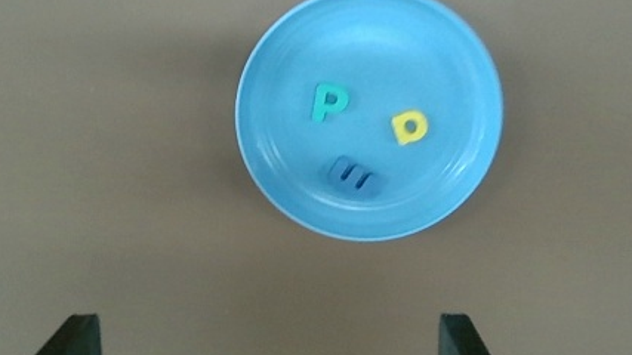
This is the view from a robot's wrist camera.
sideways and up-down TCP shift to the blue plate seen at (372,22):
right: 5.7 cm / up: 10.3 cm
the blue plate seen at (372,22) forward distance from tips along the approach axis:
27.1 cm
